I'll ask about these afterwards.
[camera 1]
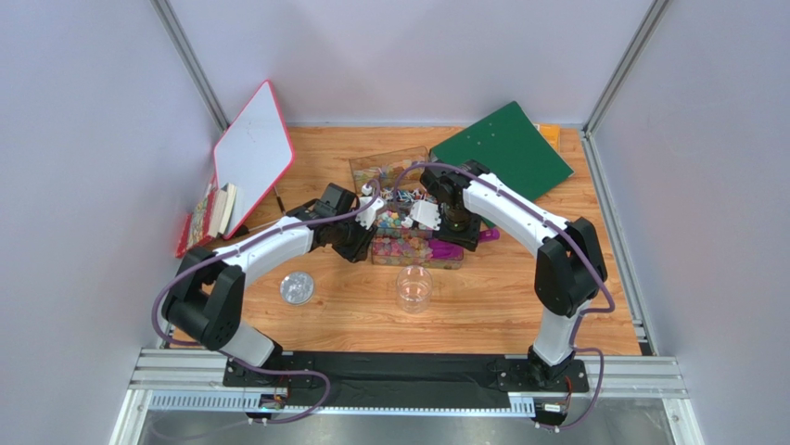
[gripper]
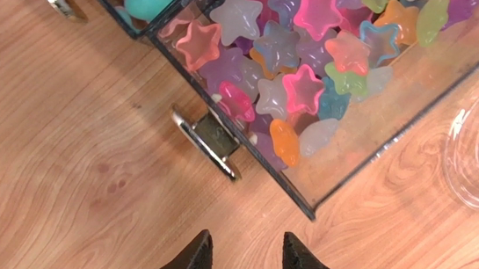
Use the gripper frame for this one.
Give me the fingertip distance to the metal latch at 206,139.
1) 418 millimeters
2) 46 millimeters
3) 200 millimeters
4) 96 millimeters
2
